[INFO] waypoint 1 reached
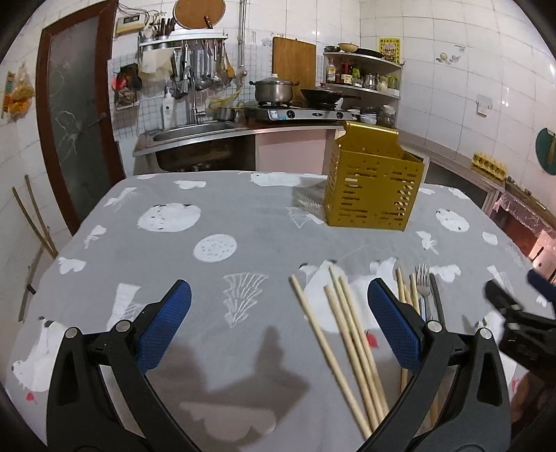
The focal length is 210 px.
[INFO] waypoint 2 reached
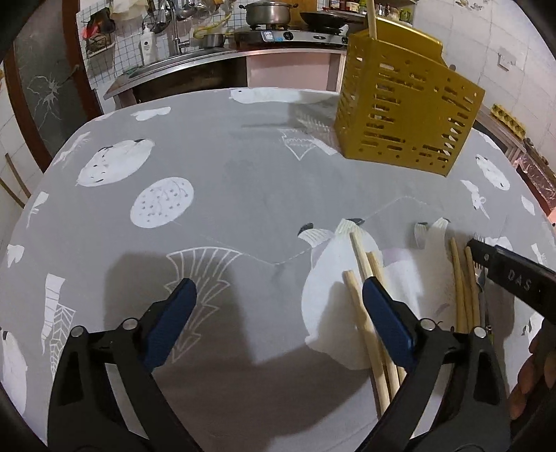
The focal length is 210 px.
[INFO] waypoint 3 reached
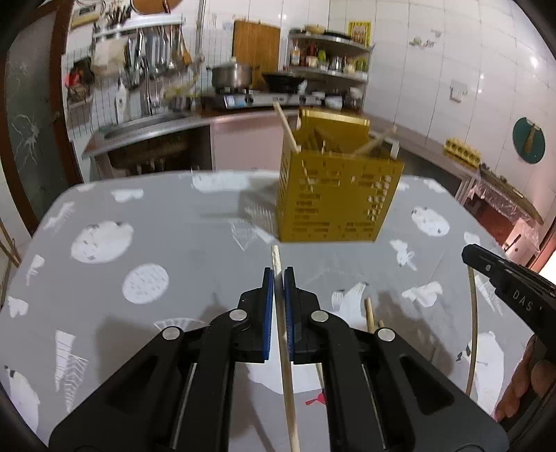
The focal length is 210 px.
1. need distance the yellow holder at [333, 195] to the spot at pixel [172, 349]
It comes to 9 inches.
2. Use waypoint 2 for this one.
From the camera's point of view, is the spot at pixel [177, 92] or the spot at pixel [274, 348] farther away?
Farther: the spot at pixel [177, 92]
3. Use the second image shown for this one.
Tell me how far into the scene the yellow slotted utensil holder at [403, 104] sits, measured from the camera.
6 inches from the camera.
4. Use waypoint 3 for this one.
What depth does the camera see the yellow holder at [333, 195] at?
Looks like 10 inches.
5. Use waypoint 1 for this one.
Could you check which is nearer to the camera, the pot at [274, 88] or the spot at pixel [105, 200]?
The spot at pixel [105, 200] is nearer.
